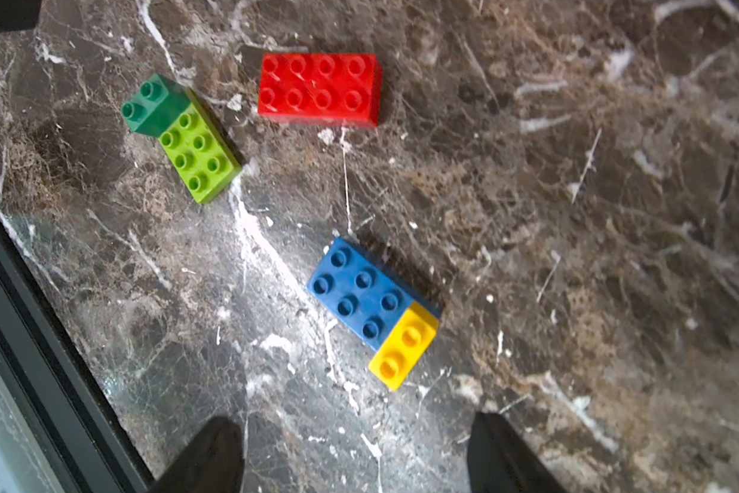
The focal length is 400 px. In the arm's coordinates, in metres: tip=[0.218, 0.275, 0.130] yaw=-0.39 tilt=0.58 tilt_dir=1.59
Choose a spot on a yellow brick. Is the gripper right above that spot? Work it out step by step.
Yellow brick: pixel (414, 331)
Going straight down, the gripper lands at: (405, 346)
Error right in the image ≈ 0.003 m
Error up in the image ≈ 0.006 m
Image right, in the arm's axes = (cos(yaw), sin(yaw)) = (cos(-0.39), sin(-0.39)) = (0.925, -0.380)
Image up, in the arm's axes = (-sin(yaw), cos(yaw)) = (0.380, 0.925)
Move = error right · image right + error up · image up = 0.003 · (0.925, -0.380) + 0.006 · (0.380, 0.925) = (0.005, 0.004) m
Target = tip + move = (0.218, 0.275) + (0.005, 0.004) = (0.223, 0.279) m
Length of the move = √(0.005² + 0.004²) = 0.006 m
Lined up (within 0.02 m)? 0.006 < 0.02, so yes
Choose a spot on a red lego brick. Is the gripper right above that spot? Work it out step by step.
Red lego brick: pixel (315, 87)
Going straight down, the gripper lands at: (405, 346)
Error right in the image ≈ -0.051 m
Error up in the image ≈ 0.118 m
Image right, in the arm's axes = (cos(yaw), sin(yaw)) = (cos(-0.39), sin(-0.39)) = (0.925, -0.380)
Image up, in the arm's axes = (-sin(yaw), cos(yaw)) = (0.380, 0.925)
Move = error right · image right + error up · image up = -0.051 · (0.925, -0.380) + 0.118 · (0.380, 0.925) = (-0.002, 0.129) m
Target = tip + move = (0.218, 0.275) + (-0.002, 0.129) = (0.216, 0.404) m
Length of the move = √((-0.002)² + 0.129²) = 0.129 m
Lined up (within 0.02 m)? 0.129 ≥ 0.02, so no
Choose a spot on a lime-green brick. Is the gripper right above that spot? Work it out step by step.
Lime-green brick: pixel (195, 147)
Going straight down, the gripper lands at: (405, 346)
Error right in the image ≈ -0.128 m
Error up in the image ≈ 0.093 m
Image right, in the arm's axes = (cos(yaw), sin(yaw)) = (cos(-0.39), sin(-0.39)) = (0.925, -0.380)
Image up, in the arm's axes = (-sin(yaw), cos(yaw)) = (0.380, 0.925)
Move = error right · image right + error up · image up = -0.128 · (0.925, -0.380) + 0.093 · (0.380, 0.925) = (-0.083, 0.135) m
Target = tip + move = (0.218, 0.275) + (-0.083, 0.135) = (0.135, 0.410) m
Length of the move = √((-0.083)² + 0.135²) = 0.158 m
Lined up (within 0.02 m)? 0.158 ≥ 0.02, so no
